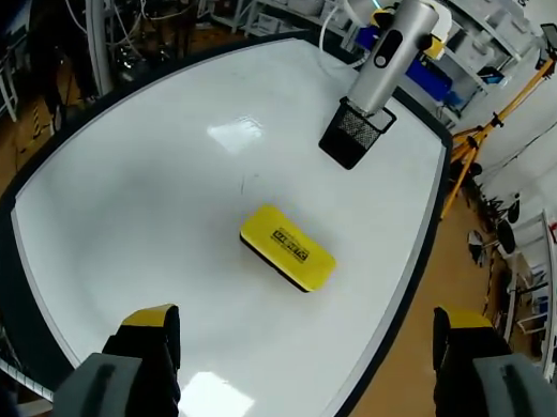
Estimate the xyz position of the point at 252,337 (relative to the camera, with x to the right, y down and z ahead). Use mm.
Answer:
(-32, 139, 216)

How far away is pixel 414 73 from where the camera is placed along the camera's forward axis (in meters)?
1.272

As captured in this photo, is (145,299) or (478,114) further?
(478,114)

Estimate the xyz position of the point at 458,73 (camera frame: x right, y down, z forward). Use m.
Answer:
(1.614, -1.297, 1.299)

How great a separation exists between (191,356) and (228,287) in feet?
0.306

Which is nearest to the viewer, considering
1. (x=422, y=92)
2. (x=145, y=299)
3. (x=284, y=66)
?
(x=145, y=299)

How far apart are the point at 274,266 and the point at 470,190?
8.451ft

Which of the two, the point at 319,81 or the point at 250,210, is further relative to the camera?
the point at 319,81

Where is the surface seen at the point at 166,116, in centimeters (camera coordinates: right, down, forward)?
(-19.3, -15.5, 32.7)

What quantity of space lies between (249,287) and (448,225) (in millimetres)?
1843

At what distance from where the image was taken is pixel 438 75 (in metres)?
1.222

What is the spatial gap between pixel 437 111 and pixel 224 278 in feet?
7.206

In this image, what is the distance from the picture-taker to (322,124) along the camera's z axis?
0.395m

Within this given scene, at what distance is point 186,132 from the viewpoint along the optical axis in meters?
0.320

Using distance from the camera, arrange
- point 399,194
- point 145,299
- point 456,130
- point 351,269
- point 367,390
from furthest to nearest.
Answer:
point 456,130 → point 367,390 → point 399,194 → point 351,269 → point 145,299

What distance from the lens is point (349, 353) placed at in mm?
225

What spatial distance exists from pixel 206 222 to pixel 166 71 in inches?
14.65

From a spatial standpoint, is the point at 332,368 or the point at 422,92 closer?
the point at 332,368

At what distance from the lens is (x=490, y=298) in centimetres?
122.6

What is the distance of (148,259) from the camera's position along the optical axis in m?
0.228

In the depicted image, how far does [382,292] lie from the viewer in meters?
0.271

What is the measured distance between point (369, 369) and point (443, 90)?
1.854m

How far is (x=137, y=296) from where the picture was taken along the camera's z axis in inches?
8.08
